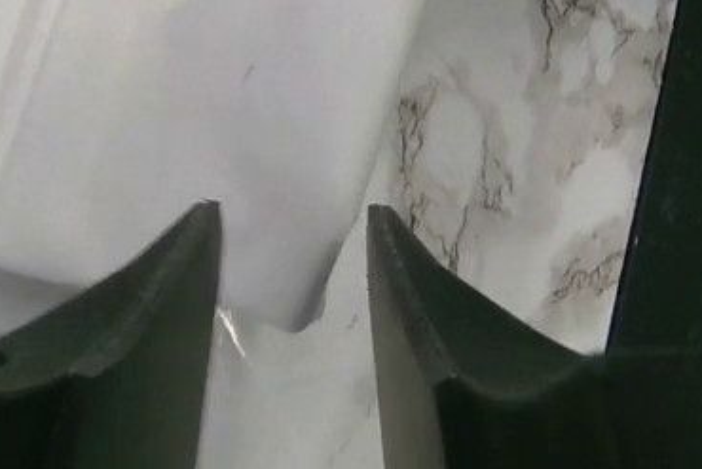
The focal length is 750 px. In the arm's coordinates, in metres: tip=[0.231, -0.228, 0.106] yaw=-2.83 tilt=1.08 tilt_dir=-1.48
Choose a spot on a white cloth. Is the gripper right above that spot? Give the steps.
White cloth: at (36, 48)
Going straight down, the gripper lands at: (193, 231)
Offset right in the image ≈ -0.049 m
Offset up in the image ≈ 0.053 m
Image right, in the arm's axes = (cos(yaw), sin(yaw)) = (cos(-2.83), sin(-2.83)) = (-0.952, -0.307)
Image up, in the arm's axes = (-sin(yaw), cos(yaw)) = (0.307, -0.952)
Move = offset right × image right + offset up × image up = -0.049 × (-0.952, -0.307) + 0.053 × (0.307, -0.952) = (0.063, -0.035) m
Goal = tip + move = (0.231, -0.228) + (0.063, -0.035) = (0.294, -0.263) m
Length of the move = √(0.063² + (-0.035)²) = 0.072 m
Lined up (within 0.02 m)? 0.072 ≥ 0.02, so no
